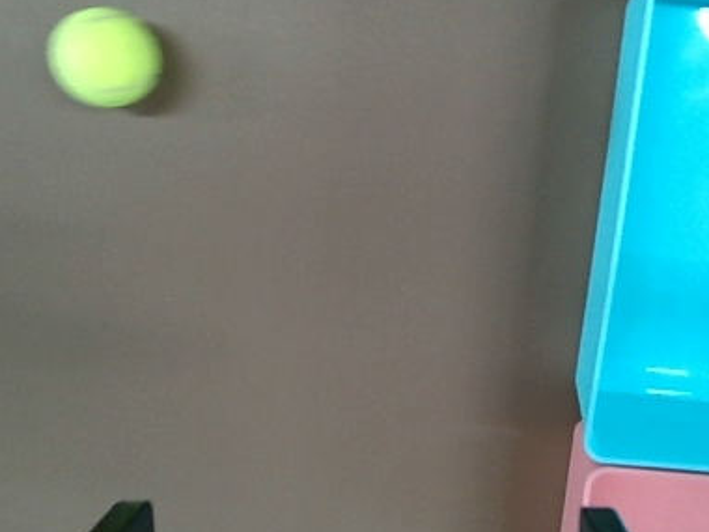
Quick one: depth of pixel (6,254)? 59.9cm
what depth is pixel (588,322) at 51.6cm
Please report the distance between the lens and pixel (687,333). 53.9cm
